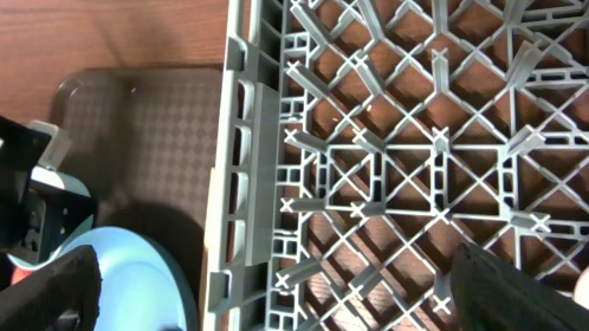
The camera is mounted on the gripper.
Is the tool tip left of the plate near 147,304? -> no
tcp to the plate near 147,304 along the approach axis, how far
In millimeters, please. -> 232
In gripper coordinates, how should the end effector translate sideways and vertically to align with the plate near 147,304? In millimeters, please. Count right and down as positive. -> [-146, 270]
